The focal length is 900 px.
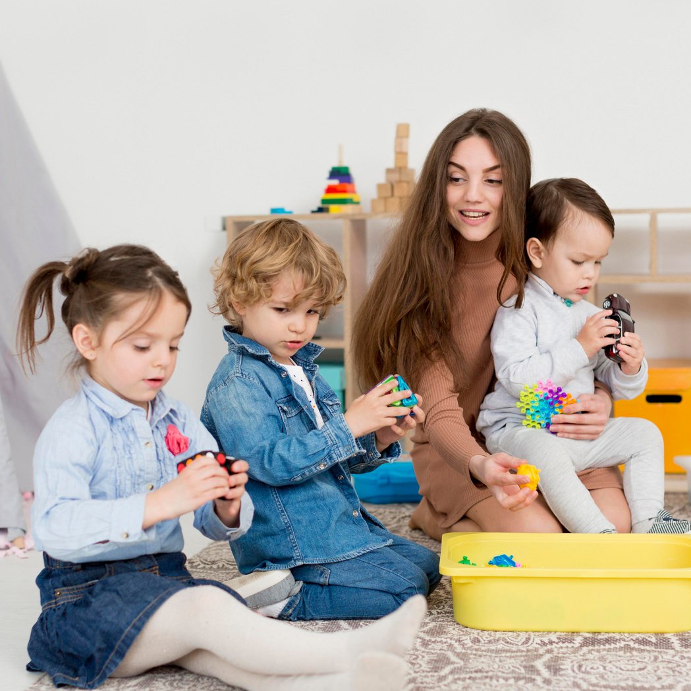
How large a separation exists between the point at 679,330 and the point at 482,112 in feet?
5.24

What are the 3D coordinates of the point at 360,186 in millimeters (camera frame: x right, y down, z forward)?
(54, -569, 3223)

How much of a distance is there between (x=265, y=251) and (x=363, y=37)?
6.49 ft

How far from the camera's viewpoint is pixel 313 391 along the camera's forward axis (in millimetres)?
1579

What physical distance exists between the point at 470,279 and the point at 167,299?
30.4 inches

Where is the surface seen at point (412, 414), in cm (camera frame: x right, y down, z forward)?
(11, 12, 155)

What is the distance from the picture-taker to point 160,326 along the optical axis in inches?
49.4

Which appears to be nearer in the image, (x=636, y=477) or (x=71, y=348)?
(x=71, y=348)

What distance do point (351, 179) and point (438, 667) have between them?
2.10 meters

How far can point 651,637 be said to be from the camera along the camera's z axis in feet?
4.49

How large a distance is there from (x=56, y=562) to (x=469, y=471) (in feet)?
2.36

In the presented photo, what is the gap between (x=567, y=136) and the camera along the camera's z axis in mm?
3087

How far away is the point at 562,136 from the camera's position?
10.1ft

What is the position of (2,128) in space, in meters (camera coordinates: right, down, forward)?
(-0.96, -0.60, 2.51)

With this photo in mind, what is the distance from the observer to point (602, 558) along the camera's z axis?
1.53 metres

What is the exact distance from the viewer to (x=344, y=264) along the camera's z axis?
2.97m

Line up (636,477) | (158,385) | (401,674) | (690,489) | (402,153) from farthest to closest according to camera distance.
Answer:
(402,153) → (690,489) → (636,477) → (158,385) → (401,674)

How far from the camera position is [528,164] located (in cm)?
179

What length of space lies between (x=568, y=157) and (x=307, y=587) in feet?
6.88

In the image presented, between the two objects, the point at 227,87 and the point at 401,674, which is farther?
the point at 227,87

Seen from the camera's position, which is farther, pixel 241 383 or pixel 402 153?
pixel 402 153

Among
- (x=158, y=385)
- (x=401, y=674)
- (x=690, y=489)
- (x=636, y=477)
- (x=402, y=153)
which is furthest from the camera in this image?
(x=402, y=153)

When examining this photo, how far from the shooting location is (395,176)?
9.70 ft
